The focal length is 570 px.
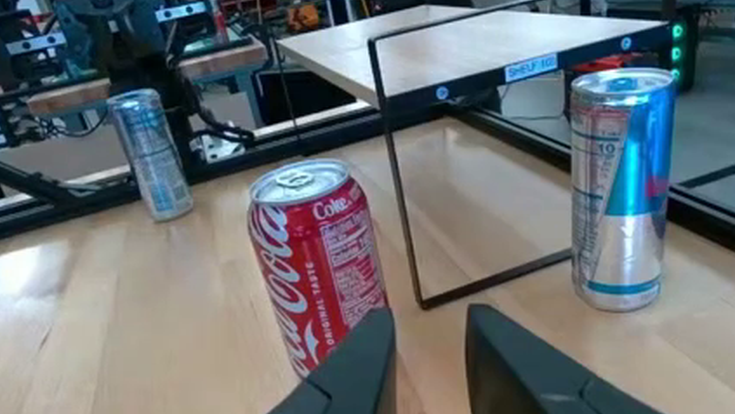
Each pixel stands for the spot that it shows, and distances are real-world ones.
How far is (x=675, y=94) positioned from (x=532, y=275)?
149 millimetres

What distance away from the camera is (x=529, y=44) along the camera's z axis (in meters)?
0.373

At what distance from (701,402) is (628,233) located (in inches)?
3.75

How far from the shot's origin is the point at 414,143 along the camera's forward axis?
2.307 feet

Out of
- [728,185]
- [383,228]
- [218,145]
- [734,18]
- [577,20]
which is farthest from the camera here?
[734,18]

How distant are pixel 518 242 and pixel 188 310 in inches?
10.33

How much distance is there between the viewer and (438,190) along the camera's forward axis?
1.817ft

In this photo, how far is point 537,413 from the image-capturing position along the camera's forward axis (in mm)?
70

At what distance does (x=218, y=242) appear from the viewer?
548 millimetres

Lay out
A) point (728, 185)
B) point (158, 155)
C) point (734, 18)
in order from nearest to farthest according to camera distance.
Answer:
1. point (158, 155)
2. point (728, 185)
3. point (734, 18)

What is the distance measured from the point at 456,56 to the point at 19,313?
426mm

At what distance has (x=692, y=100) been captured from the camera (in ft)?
9.521

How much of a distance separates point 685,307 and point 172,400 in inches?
12.45

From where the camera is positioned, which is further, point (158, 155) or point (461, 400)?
point (158, 155)

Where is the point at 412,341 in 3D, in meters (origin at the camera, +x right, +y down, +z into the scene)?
(0.029, 0.085, 0.352)

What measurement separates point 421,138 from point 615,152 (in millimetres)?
422

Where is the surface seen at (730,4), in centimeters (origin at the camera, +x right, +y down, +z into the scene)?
(154.9, -86.1, 244.1)

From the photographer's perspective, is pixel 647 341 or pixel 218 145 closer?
pixel 647 341

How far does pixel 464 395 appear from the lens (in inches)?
11.83

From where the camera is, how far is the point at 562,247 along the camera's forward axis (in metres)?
0.416

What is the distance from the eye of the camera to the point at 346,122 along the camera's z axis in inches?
30.67

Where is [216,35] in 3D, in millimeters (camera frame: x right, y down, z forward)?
(-153, -172, 587)
